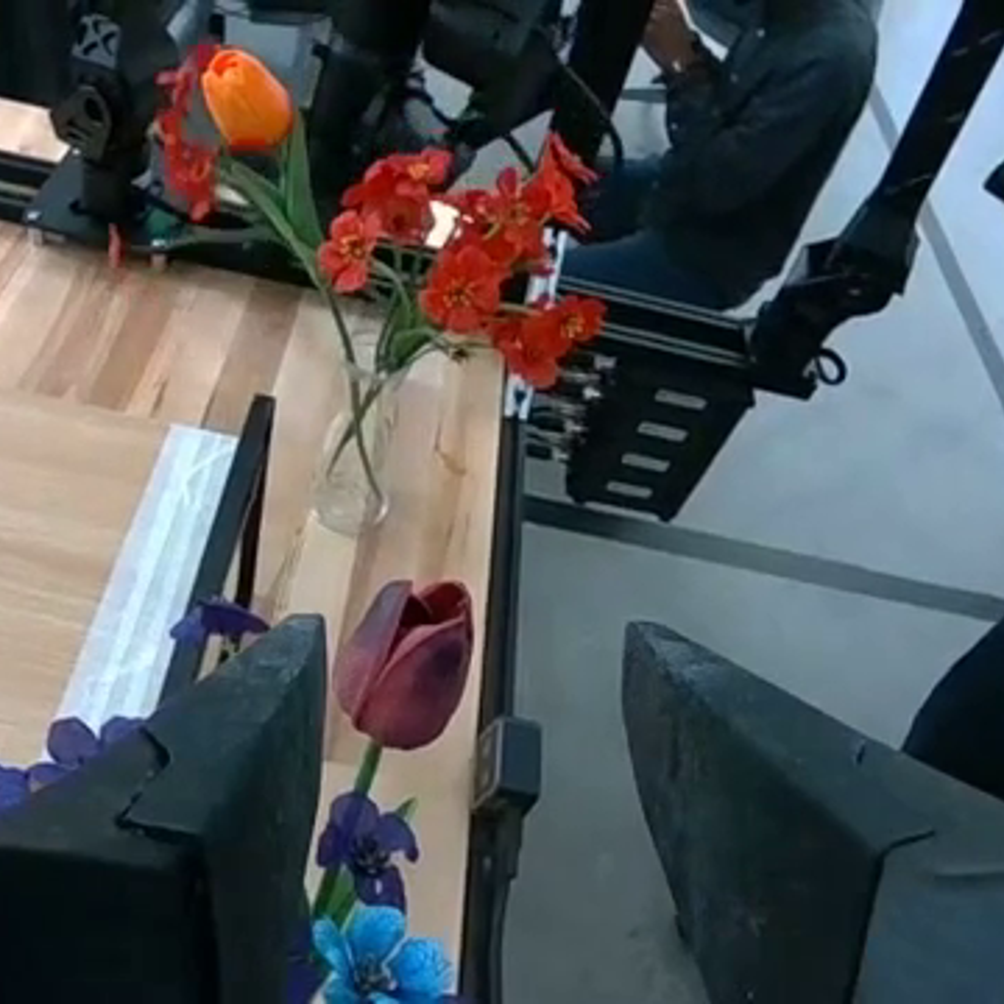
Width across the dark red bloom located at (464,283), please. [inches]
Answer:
about 1.3 inches
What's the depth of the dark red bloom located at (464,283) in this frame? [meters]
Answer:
about 0.408 meters
